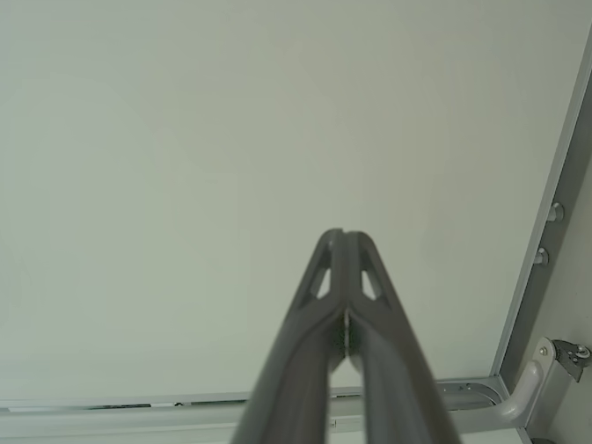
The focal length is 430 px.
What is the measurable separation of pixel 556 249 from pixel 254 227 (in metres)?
0.565

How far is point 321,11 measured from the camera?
1.813 feet

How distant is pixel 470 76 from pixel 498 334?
531mm

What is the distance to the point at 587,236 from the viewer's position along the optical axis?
0.692 meters

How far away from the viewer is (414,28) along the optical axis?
56.1 cm

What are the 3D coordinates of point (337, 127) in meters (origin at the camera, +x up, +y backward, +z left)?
(0.140, -0.630, -0.062)

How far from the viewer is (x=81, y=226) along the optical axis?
69.3 centimetres

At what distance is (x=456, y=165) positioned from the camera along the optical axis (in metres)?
0.662

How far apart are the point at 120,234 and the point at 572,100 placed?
2.377 ft

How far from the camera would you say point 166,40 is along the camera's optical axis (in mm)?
563

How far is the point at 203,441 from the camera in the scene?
805 mm

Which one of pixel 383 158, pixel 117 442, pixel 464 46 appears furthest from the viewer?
pixel 117 442

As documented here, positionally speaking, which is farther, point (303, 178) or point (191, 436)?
point (191, 436)

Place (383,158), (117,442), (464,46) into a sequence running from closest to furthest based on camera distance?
(464,46)
(383,158)
(117,442)

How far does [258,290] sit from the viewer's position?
0.771 metres

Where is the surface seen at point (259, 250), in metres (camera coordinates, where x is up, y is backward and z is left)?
(-0.047, -0.730, 0.060)

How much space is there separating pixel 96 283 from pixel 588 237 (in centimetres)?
83.2

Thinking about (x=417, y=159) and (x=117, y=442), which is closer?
(x=417, y=159)

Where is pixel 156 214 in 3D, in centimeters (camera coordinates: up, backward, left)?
(1.2, -68.8, 21.5)

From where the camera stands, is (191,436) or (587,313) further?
(191,436)

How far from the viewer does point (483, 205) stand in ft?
2.291

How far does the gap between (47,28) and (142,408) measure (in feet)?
2.274

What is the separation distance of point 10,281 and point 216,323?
0.342 m
